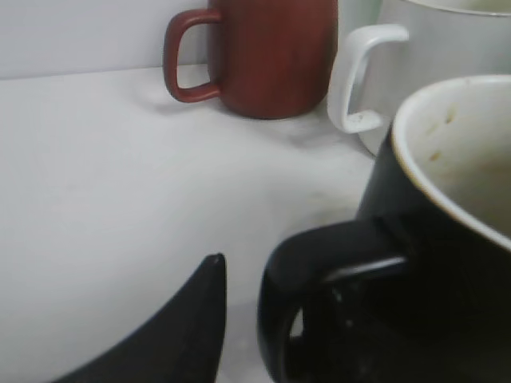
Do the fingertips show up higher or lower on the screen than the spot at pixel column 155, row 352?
Higher.

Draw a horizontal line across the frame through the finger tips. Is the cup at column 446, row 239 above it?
Yes.

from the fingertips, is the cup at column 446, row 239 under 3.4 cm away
No.

